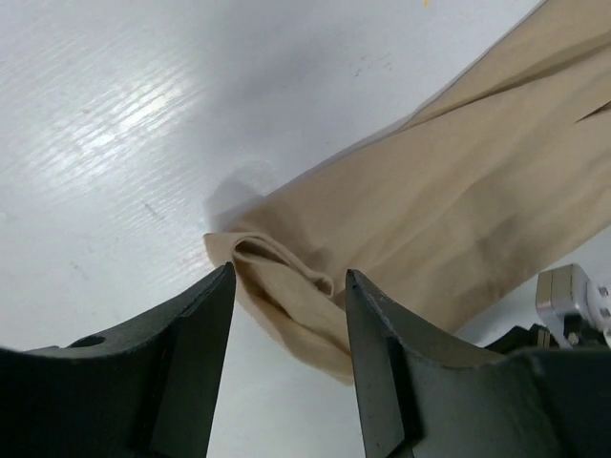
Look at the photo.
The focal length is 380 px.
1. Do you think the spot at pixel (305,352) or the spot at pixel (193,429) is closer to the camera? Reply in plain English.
The spot at pixel (193,429), it seems.
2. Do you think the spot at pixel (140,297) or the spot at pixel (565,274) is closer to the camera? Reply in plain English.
The spot at pixel (565,274), it seems.
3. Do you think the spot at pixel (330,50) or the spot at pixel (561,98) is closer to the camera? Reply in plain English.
The spot at pixel (330,50), it seems.
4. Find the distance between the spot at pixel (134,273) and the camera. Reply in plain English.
Around 10.2 inches.
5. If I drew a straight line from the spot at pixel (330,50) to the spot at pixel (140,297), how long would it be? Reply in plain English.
Straight line: 8.4 inches.
